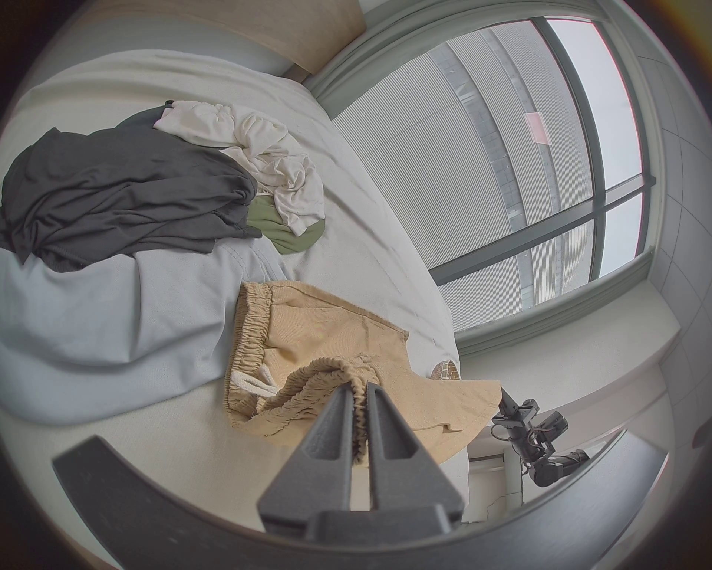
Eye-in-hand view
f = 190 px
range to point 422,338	68 centimetres.
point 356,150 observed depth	103 centimetres.
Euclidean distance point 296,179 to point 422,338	65 centimetres.
